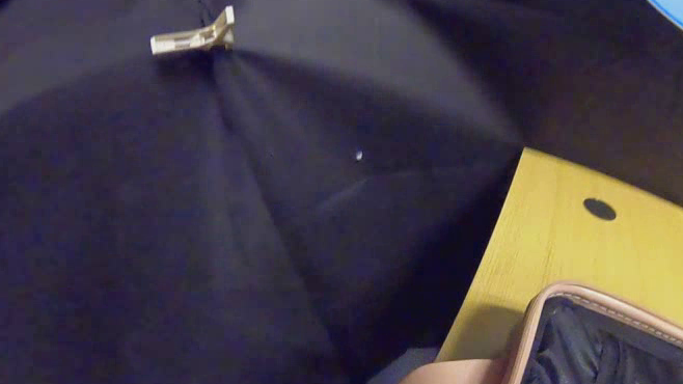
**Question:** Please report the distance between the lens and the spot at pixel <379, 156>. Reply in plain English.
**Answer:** About 51.6 centimetres.

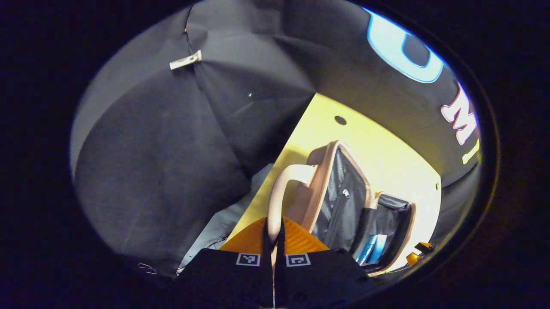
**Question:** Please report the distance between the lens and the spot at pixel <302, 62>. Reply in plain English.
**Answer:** About 41.1 centimetres.

